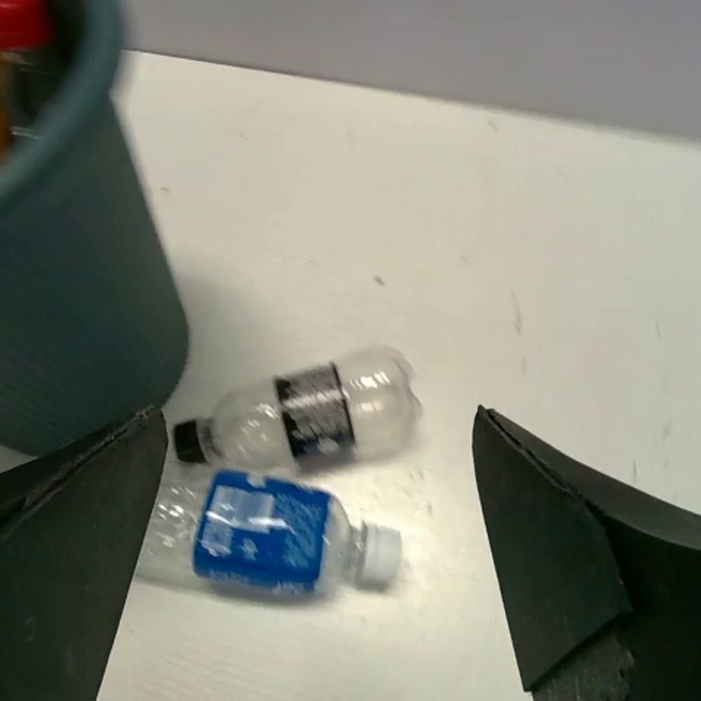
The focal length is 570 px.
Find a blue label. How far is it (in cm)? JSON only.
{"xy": [262, 526], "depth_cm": 31.0}
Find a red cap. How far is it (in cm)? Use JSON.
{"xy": [15, 25], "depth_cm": 26.1}
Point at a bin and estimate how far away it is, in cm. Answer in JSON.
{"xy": [31, 322], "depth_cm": 24.4}
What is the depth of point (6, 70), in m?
0.276
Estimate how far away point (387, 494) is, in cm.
37.9
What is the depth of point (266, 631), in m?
0.342
